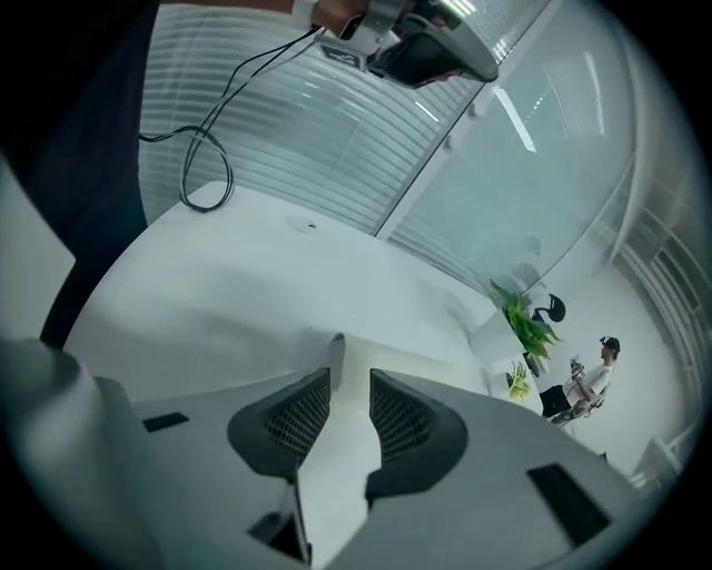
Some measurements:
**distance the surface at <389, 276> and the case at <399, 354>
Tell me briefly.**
Looks like 16.2 centimeters.

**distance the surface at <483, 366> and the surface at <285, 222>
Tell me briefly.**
Looks like 49.2 centimeters.

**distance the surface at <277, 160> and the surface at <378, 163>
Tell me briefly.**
Looks like 21.1 centimeters.

